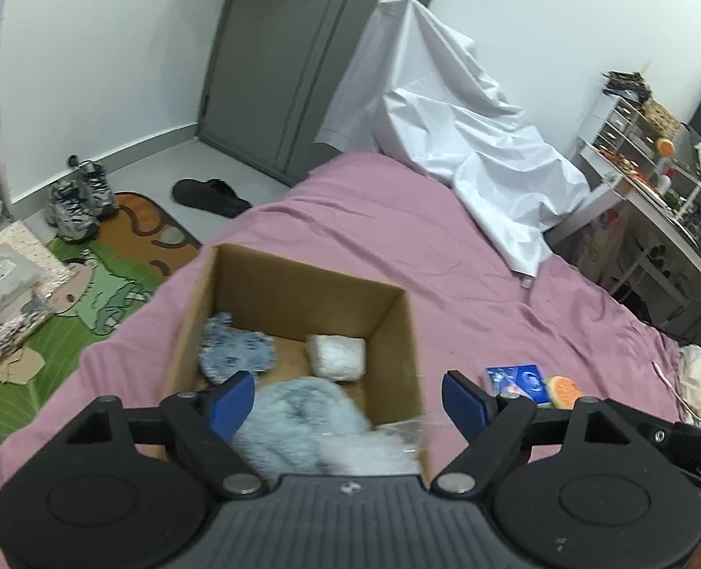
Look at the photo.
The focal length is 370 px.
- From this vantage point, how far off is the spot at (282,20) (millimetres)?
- Roughly 1102 mm.
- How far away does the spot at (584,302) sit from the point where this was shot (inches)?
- Around 22.9 in.
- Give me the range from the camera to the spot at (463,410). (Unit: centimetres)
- That's 12.3 cm.
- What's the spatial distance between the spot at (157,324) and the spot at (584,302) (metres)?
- Best guess: 0.670 m.
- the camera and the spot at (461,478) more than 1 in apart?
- yep
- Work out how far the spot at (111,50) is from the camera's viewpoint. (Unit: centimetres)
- It's about 82.0 cm away.
